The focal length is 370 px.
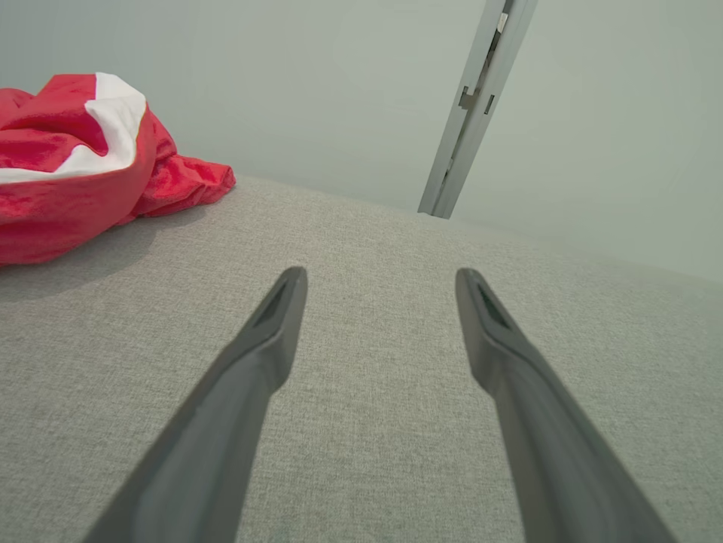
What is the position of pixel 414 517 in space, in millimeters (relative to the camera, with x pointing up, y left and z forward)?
(-121, -26, 180)

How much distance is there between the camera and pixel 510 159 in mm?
722

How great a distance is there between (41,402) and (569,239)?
91.5 centimetres

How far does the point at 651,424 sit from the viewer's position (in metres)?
0.25

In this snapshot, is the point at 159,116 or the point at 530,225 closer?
the point at 159,116

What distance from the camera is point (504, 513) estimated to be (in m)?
0.19

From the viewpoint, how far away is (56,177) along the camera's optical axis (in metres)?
0.20

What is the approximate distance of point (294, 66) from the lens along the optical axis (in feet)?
2.06

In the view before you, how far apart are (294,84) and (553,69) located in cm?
46.7

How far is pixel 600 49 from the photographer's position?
0.61 meters

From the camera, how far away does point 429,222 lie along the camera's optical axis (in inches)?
17.46

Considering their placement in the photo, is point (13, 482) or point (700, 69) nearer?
point (13, 482)

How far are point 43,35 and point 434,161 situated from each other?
72.9 centimetres

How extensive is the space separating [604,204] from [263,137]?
0.73 meters

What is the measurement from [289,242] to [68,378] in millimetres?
188

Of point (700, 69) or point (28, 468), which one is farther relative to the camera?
point (700, 69)

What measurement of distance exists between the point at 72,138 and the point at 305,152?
0.50m

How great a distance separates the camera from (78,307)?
0.23m

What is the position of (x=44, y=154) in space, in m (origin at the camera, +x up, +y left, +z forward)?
(0.078, 0.212, 0.238)

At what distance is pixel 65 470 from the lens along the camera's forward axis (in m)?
0.16

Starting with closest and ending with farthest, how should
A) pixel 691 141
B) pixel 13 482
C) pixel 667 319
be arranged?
pixel 13 482 → pixel 667 319 → pixel 691 141

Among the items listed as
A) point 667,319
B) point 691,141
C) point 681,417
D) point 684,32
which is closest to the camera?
point 681,417

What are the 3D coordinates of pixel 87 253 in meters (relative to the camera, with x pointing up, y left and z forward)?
(0.014, 0.203, 0.270)
